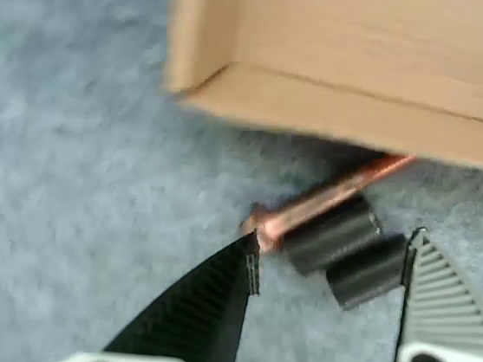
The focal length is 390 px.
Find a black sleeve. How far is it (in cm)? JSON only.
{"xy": [334, 233], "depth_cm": 14.1}
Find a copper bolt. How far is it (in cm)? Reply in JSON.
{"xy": [325, 196], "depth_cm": 14.2}
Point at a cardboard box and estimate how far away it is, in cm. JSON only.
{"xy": [364, 74], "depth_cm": 12.9}
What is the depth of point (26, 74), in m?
0.13
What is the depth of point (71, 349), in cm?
18.5
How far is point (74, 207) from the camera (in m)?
0.15
